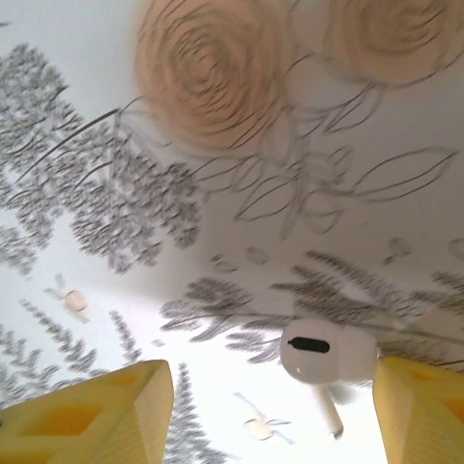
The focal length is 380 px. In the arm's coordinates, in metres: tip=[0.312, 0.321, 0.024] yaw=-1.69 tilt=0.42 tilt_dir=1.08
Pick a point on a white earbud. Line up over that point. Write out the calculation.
White earbud: pixel (327, 353)
Where the gripper would land: (278, 367)
Gap right in the picture ≈ 0.012 m
Gap up in the picture ≈ 0.007 m
Picture right, in the arm's axes = (cos(yaw), sin(yaw)) = (cos(-1.69), sin(-1.69)) = (-0.119, -0.993)
Picture up, in the arm's axes = (-sin(yaw), cos(yaw)) = (0.993, -0.119)
Move = gap right * picture right + gap up * picture up = 0.012 * (-0.119, -0.993) + 0.007 * (0.993, -0.119) = (0.006, -0.013) m
New position = tip + move = (0.312, 0.321) + (0.006, -0.013) = (0.318, 0.308) m
Length of the move = sqrt(0.006^2 + (-0.013)^2) = 0.014 m
Lined up already (within 0.02 m)? 0.014 < 0.02, so yes
